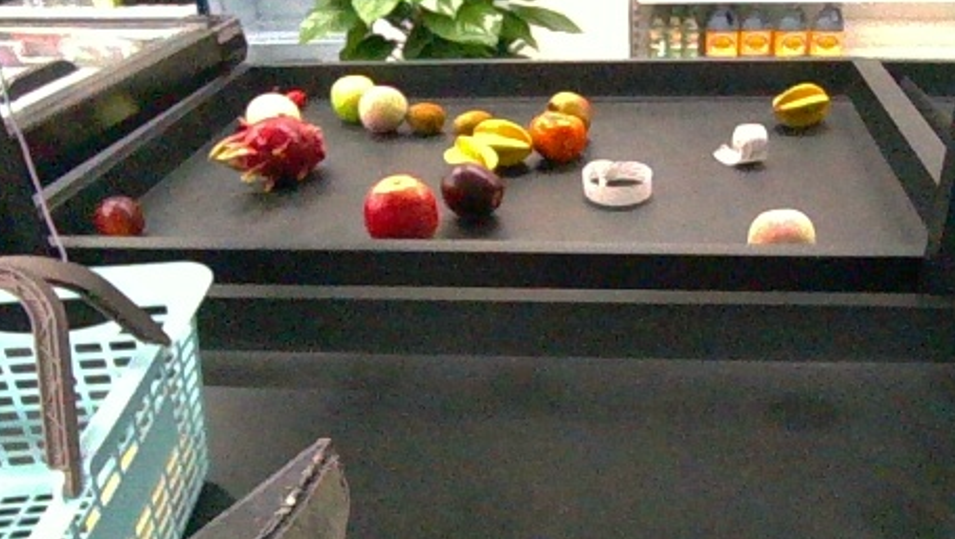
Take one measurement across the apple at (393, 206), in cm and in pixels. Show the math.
Physical span ≈ 8.7 cm
Edge pixels: (365, 206), (436, 206)
Apparent span = 436 - 365 = 71 px
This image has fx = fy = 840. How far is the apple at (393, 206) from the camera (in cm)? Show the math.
Distance from the camera = focal length * physical span / apparent span = 840 * 8.7 / 71 = 102.9 cm
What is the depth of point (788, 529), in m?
0.661
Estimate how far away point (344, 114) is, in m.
1.468
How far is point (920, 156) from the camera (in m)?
1.142
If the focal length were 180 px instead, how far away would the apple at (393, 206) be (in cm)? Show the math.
Distance from the camera = focal length * physical span / apparent span = 180 * 8.7 / 71 = 22.1 cm
